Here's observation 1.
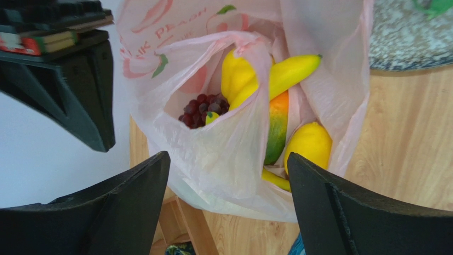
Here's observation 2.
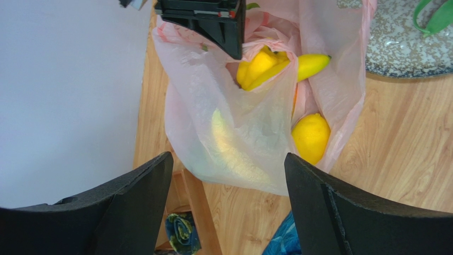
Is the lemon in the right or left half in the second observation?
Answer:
Right.
